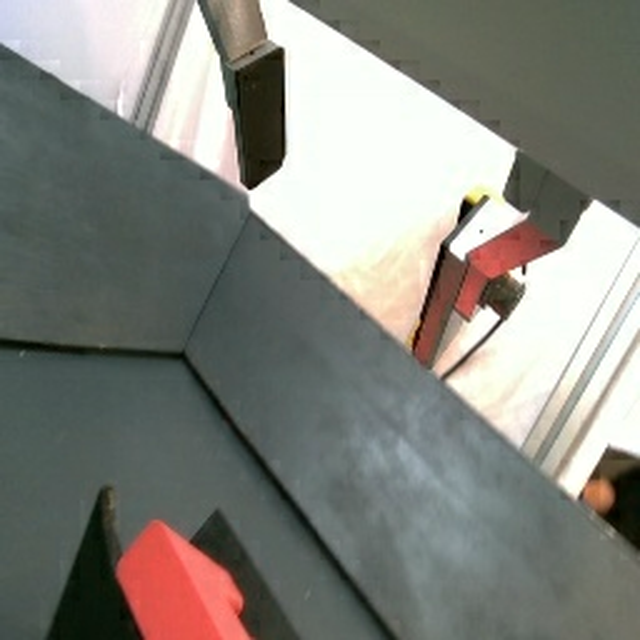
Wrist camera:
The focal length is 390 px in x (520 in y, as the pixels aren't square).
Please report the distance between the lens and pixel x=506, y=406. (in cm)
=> 51.1
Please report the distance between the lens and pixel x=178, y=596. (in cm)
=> 16.2
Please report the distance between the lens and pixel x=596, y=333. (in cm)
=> 43.6
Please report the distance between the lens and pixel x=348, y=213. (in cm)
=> 63.7
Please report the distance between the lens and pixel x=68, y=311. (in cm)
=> 37.5
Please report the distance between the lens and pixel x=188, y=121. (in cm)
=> 87.0
